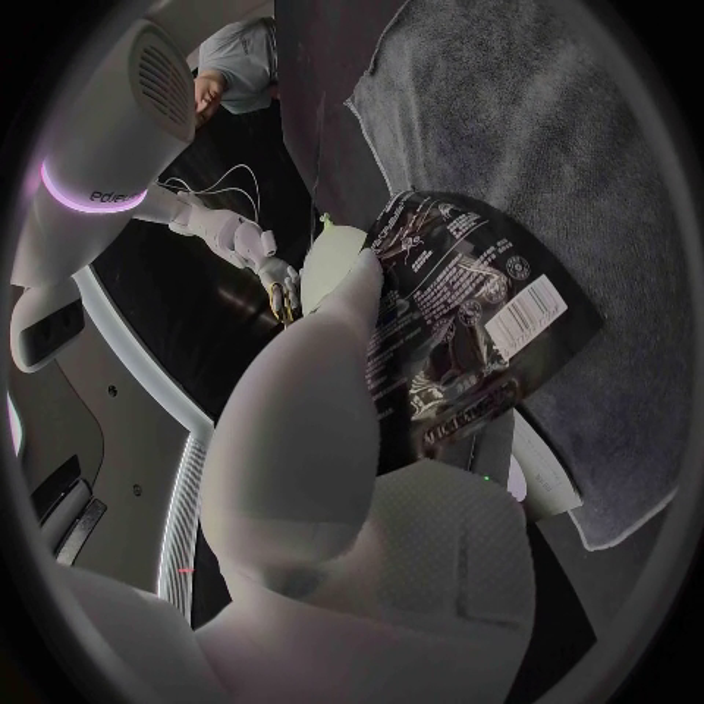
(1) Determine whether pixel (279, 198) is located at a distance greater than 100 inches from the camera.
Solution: nope
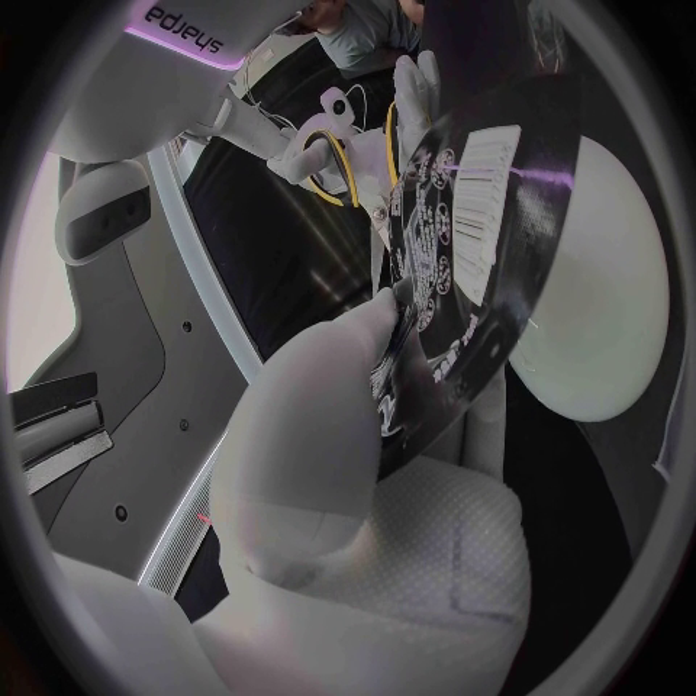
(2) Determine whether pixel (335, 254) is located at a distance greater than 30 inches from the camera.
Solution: yep
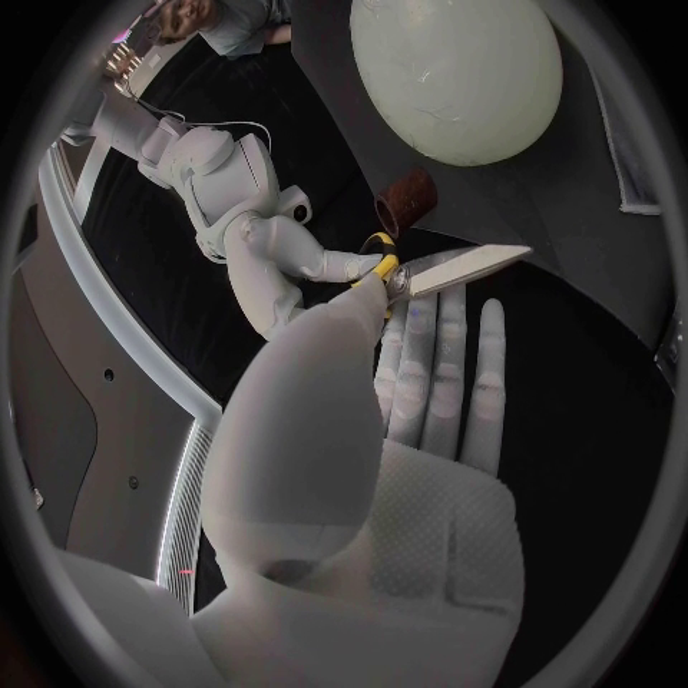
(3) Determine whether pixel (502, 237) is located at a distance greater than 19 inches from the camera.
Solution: nope
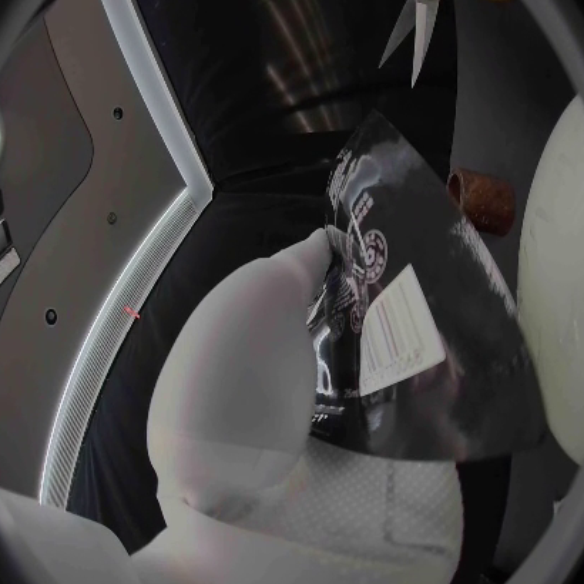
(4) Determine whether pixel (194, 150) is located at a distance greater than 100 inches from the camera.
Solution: nope
